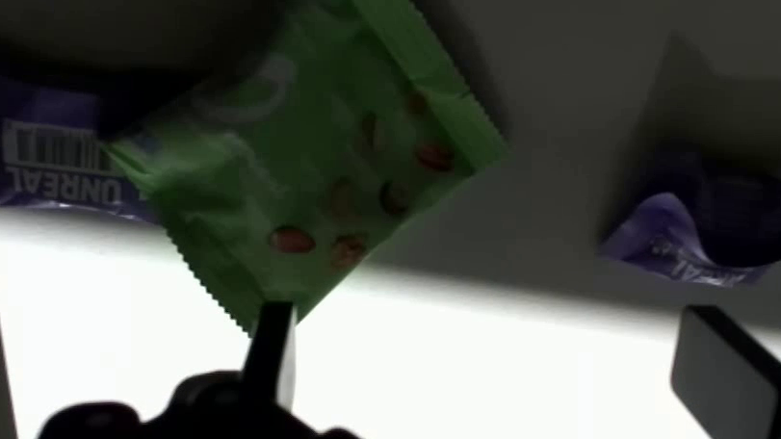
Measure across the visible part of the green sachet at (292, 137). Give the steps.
True span ≈ 9.7 cm
Opposite edges: (170, 237), (428, 27)
Apparent span = √((428 − 170)² + (237 − 27)²) = 333 px
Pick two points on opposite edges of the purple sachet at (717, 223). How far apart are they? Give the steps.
True span ≈ 3.9 cm
Opposite edges: (705, 283), (729, 168)
Apparent span = √((729 − 705)² + (283 − 168)²) = 117 px
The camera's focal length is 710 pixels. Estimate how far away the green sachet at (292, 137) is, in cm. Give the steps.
Distance from the camera = focal length × true span / apparent span = 710 × 9.7 / 333 = 20.7 cm
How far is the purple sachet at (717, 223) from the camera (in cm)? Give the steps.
Distance from the camera = focal length × true span / apparent span = 710 × 3.9 / 117 = 23.7 cm
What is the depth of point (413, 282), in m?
0.25
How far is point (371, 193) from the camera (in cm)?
21.3
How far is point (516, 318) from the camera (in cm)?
26.2
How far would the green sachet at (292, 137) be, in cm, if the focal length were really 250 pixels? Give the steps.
Distance from the camera = focal length × true span / apparent span = 250 × 9.7 / 333 = 7.3 cm
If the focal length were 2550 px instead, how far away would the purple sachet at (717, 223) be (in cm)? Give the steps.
Distance from the camera = focal length × true span / apparent span = 2550 × 3.9 / 117 = 85.0 cm
